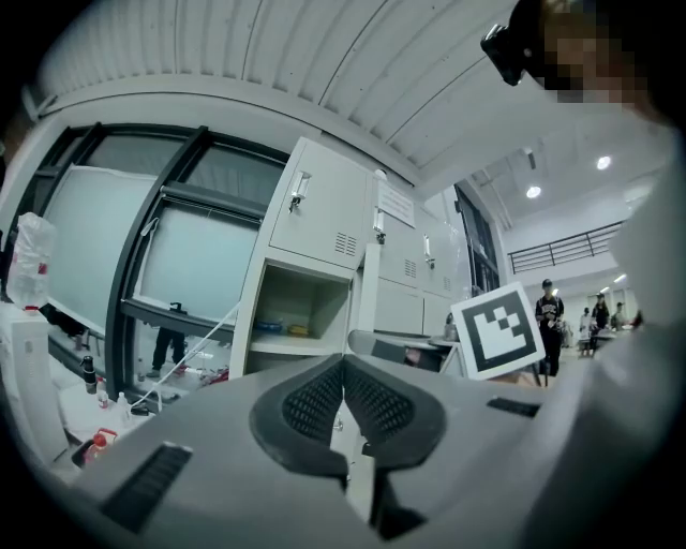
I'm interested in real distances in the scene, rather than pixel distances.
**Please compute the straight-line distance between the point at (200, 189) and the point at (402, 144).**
71.1in.

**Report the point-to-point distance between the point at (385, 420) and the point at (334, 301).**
19.9in.

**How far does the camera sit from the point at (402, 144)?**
51.5in.

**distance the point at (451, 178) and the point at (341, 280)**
66.1in.

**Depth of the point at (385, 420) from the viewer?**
2.6in.

